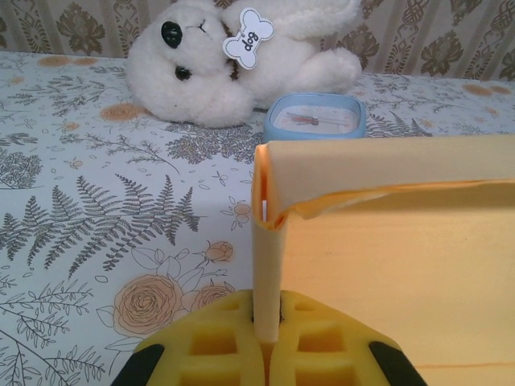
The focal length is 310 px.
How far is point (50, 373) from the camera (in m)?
0.16
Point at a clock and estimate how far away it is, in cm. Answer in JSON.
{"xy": [308, 116], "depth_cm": 30.6}
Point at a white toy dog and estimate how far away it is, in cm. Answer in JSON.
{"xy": [208, 63], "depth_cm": 28.7}
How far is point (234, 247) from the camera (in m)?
0.23
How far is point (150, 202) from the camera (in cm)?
25.2
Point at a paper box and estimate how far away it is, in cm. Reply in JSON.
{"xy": [392, 229], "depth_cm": 10.7}
